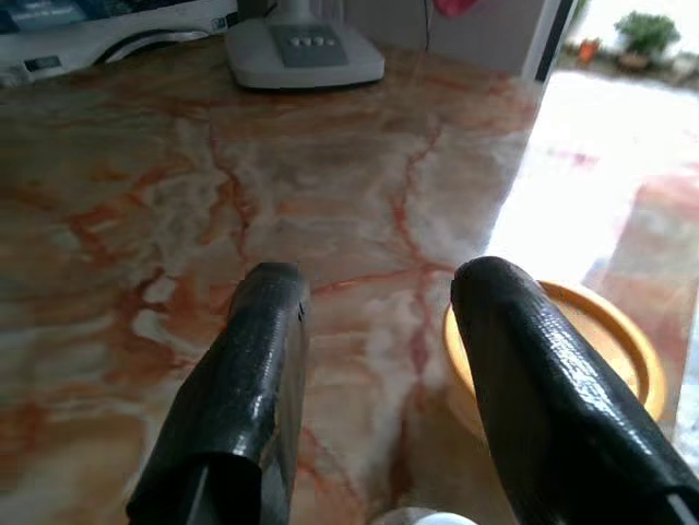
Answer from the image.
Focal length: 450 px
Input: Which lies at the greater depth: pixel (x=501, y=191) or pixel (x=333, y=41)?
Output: Pixel (x=333, y=41)
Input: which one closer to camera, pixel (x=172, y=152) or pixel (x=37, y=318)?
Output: Pixel (x=37, y=318)
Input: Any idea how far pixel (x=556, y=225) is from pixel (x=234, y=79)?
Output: About 20.9 inches
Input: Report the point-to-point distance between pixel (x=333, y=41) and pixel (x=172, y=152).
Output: About 12.8 inches
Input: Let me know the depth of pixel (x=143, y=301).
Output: About 13.7 inches
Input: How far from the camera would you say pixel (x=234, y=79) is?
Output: About 27.4 inches
